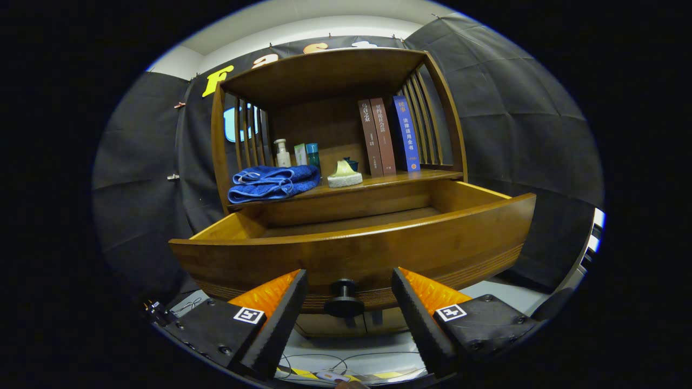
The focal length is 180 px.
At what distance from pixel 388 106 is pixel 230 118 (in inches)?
41.24

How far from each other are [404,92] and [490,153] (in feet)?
1.816

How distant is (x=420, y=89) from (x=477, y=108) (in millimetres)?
508

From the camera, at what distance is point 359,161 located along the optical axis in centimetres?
66.7

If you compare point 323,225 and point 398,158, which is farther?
point 398,158

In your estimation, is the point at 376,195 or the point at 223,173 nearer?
the point at 223,173

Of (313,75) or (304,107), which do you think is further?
(304,107)

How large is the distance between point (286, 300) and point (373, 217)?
399mm

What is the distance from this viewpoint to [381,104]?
17.73 inches

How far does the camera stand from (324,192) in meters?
0.331

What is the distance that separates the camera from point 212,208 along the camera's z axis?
1.037m

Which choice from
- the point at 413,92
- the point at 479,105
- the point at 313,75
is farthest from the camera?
the point at 479,105

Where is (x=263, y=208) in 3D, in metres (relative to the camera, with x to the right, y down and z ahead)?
(-0.250, 0.021, 0.466)

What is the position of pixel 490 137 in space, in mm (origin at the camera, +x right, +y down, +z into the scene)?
(695, -365, 609)

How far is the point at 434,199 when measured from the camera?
43.8 centimetres

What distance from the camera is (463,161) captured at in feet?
1.012

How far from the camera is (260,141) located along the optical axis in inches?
20.75

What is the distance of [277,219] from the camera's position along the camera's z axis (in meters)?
0.486

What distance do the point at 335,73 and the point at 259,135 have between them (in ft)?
1.148

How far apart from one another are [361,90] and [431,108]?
0.317 m

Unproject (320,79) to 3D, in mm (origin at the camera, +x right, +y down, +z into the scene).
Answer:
(-92, -434, 416)

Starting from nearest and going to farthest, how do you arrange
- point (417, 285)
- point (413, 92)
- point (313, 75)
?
point (417, 285)
point (313, 75)
point (413, 92)

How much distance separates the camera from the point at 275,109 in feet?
1.976
